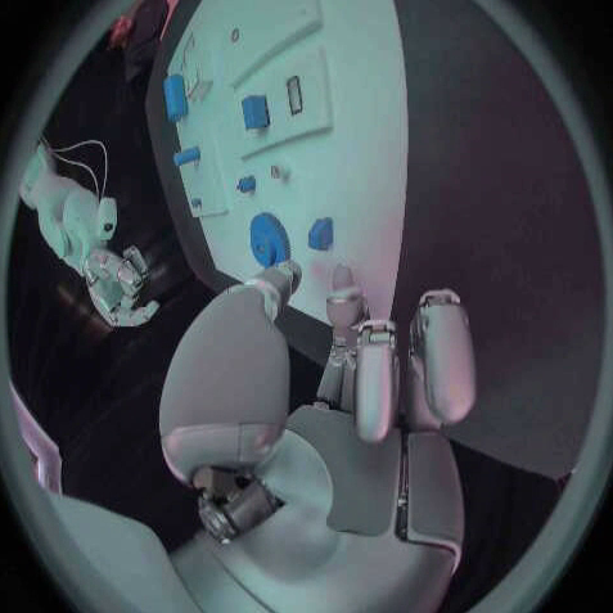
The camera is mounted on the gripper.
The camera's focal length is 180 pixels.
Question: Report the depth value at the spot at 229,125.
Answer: That's 15.1 centimetres.

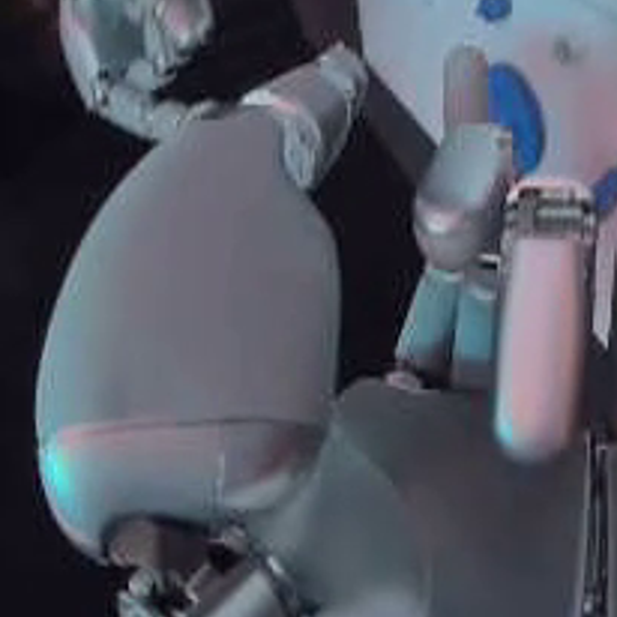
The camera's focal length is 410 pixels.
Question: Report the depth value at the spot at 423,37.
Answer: That's 28.9 centimetres.

